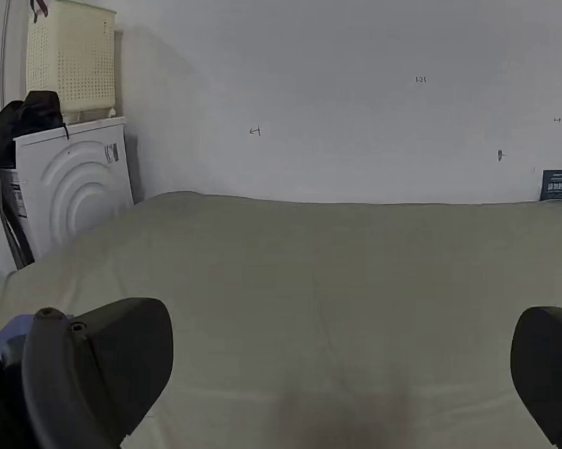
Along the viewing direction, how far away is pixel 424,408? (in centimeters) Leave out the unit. 32.8
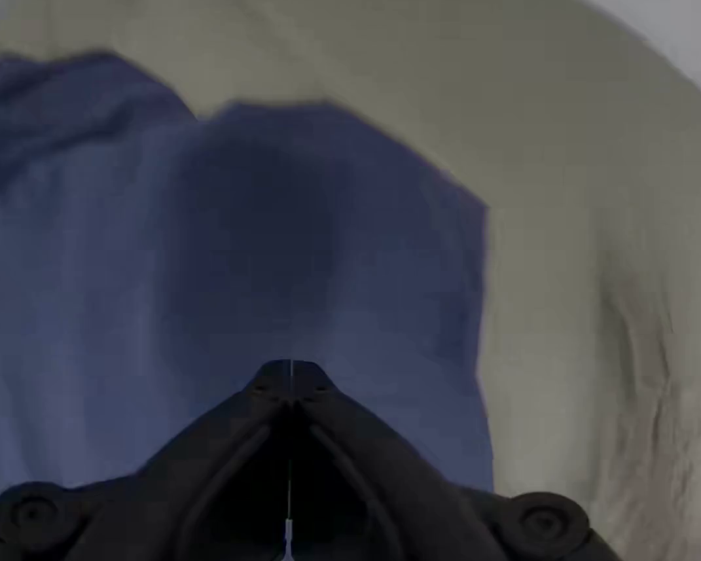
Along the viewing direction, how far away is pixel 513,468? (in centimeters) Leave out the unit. 22.9
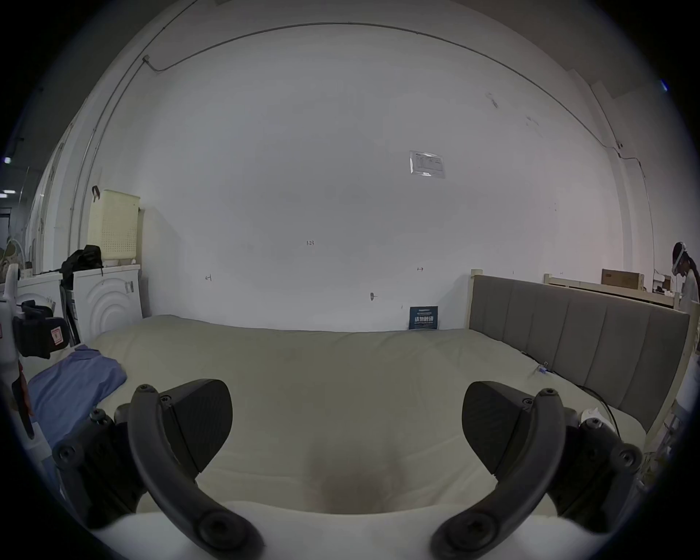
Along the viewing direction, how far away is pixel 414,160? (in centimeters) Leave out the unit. 105.6
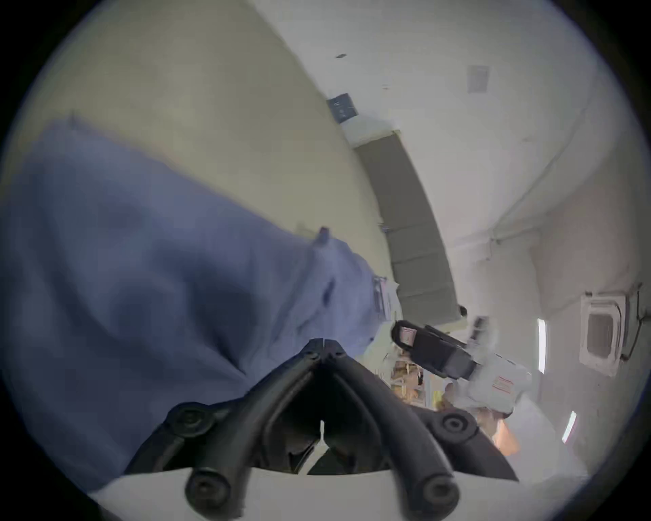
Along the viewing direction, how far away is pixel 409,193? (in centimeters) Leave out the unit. 88.2
